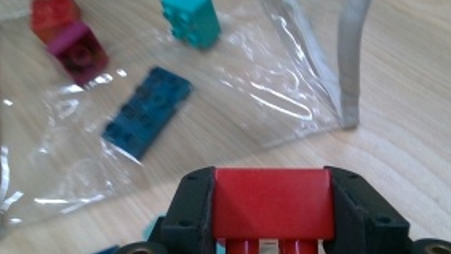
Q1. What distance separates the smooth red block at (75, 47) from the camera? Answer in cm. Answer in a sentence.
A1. The distance between the lens and the smooth red block at (75, 47) is 23.7 centimetres.

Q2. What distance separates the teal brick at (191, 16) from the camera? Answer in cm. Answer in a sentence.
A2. The distance between the lens and the teal brick at (191, 16) is 22.8 centimetres.

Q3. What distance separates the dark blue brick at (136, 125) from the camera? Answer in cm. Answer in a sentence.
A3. The distance between the lens and the dark blue brick at (136, 125) is 22.8 centimetres.

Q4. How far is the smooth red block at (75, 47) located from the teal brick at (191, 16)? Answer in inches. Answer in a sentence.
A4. The distance from the smooth red block at (75, 47) to the teal brick at (191, 16) is 3.3 inches.

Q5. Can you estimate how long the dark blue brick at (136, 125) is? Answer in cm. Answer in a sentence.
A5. Judging from the image, the dark blue brick at (136, 125) is about 6.0 centimetres long.

